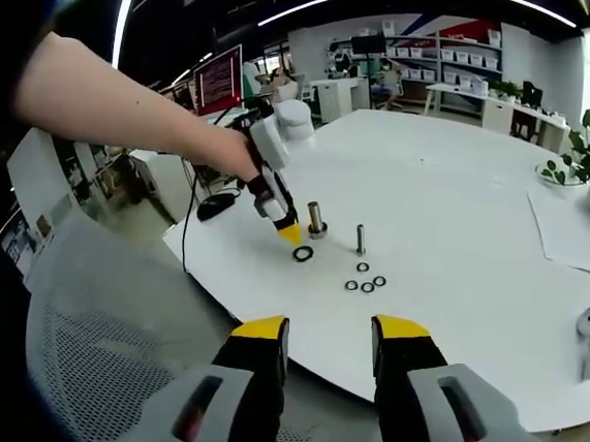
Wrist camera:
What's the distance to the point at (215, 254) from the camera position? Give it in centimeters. 41.9 cm
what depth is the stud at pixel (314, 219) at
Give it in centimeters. 36.9 cm
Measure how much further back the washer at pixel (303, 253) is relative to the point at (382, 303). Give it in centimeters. 10.7 cm
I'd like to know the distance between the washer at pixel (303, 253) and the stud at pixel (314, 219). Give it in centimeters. 6.1 cm
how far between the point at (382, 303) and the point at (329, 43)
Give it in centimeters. 662.3 cm
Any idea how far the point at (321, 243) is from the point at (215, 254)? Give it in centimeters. 21.4 cm
